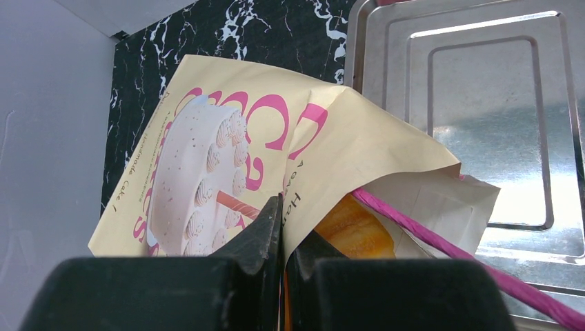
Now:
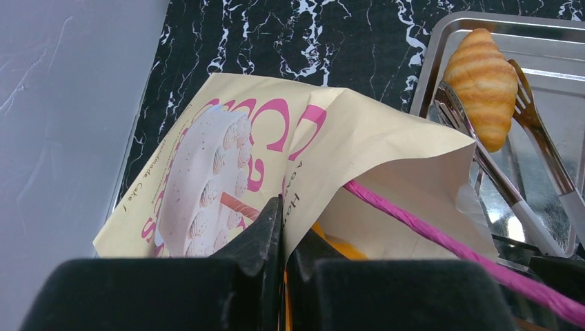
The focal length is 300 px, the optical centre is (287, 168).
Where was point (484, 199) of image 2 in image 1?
hidden
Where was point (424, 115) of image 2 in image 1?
hidden
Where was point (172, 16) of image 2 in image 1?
[117, 78]
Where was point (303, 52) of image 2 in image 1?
hidden
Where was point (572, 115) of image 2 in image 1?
[515, 62]
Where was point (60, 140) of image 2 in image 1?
[26, 226]
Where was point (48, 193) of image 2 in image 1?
[23, 279]
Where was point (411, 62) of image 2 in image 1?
[336, 55]
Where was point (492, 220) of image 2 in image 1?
hidden
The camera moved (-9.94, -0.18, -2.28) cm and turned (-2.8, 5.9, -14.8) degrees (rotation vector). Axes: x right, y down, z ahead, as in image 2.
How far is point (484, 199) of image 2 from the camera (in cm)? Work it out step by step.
In image 1: hidden, so can't triangulate
Depth ~ 30.5 cm
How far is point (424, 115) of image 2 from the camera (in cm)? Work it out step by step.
In image 1: hidden, so can't triangulate
Depth ~ 34.1 cm
